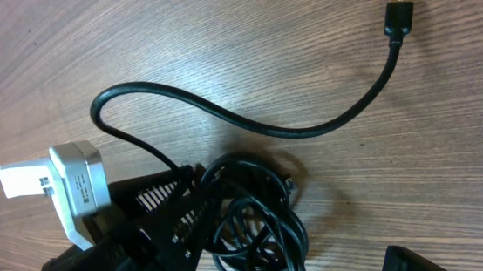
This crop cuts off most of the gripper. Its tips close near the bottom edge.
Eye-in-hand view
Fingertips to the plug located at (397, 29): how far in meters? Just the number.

0.157

